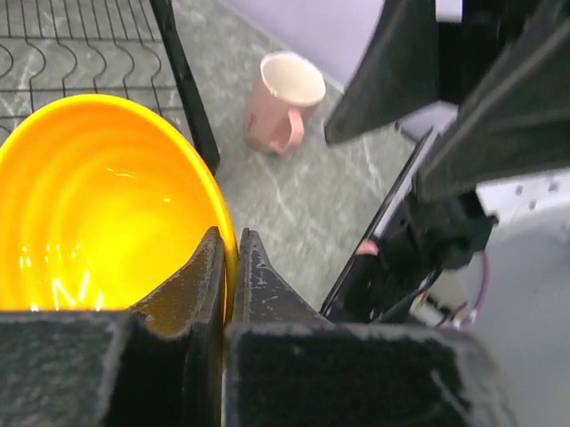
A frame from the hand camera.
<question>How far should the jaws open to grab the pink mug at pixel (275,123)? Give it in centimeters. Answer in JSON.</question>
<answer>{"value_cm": 7.6}</answer>
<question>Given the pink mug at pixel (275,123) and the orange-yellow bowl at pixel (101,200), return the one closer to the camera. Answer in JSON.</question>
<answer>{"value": "orange-yellow bowl"}</answer>
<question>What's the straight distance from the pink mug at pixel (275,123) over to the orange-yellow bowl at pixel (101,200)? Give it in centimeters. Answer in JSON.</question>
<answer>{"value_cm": 34.8}</answer>
